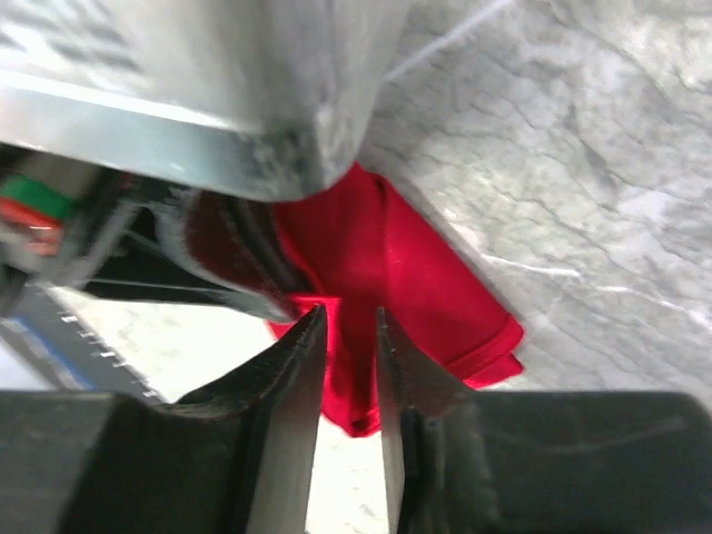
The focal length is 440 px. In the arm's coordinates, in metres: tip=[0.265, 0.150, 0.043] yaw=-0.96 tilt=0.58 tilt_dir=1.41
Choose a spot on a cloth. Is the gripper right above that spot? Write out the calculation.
Cloth: at (367, 253)
Spot straight below the gripper: (377, 287)
Gap right in the image ≈ -0.004 m
Gap up in the image ≈ 0.013 m
Image right, in the arm's axes = (cos(yaw), sin(yaw)) = (cos(-0.96), sin(-0.96)) = (0.574, -0.819)
Image up, in the arm's axes = (-sin(yaw), cos(yaw)) = (0.819, 0.574)
Move = gap right · image right + gap up · image up = -0.004 · (0.574, -0.819) + 0.013 · (0.819, 0.574) = (0.008, 0.011) m
New position = tip + move = (0.265, 0.150) + (0.008, 0.011) = (0.273, 0.161) m
Length of the move = √(0.008² + 0.011²) = 0.014 m
Lined up (within 0.02 m)? 0.014 < 0.02, so yes
